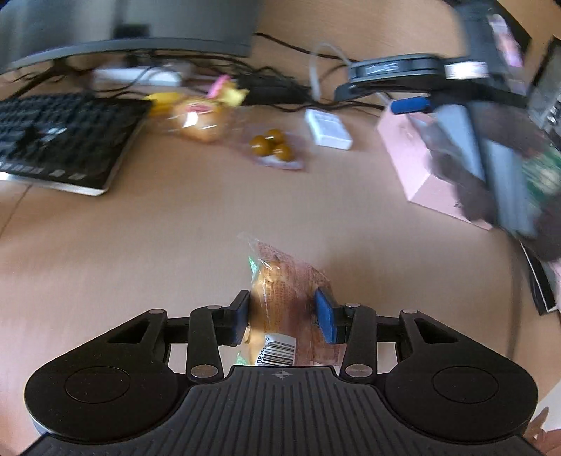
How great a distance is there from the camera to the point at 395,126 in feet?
1.209

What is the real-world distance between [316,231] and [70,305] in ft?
0.725

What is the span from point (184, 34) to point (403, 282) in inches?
14.70

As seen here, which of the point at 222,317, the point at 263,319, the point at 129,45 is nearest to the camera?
the point at 222,317

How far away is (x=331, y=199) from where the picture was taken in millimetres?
278

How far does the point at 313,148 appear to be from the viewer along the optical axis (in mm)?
331

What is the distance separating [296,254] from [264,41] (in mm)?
367

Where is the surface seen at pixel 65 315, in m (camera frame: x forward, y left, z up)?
(0.133, 0.157, -0.061)

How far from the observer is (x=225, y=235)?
21.5cm

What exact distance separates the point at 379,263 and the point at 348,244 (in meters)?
0.037

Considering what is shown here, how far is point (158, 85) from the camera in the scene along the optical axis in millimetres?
344

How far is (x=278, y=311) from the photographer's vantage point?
12.4 cm

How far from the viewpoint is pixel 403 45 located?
0.349 meters

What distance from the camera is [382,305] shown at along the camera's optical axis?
212mm

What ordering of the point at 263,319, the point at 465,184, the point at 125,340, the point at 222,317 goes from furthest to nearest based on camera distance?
the point at 465,184 → the point at 263,319 → the point at 222,317 → the point at 125,340

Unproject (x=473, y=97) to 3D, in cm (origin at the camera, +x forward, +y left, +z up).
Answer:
(13.5, -14.1, 9.9)

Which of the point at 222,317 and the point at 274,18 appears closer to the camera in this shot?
the point at 222,317

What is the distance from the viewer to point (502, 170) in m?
0.138

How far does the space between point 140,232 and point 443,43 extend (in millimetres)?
565

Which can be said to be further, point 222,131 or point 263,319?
point 222,131

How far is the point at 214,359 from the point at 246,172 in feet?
0.739

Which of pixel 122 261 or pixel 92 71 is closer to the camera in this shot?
pixel 122 261

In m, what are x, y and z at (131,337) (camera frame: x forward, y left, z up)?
(0.073, 0.051, -0.036)
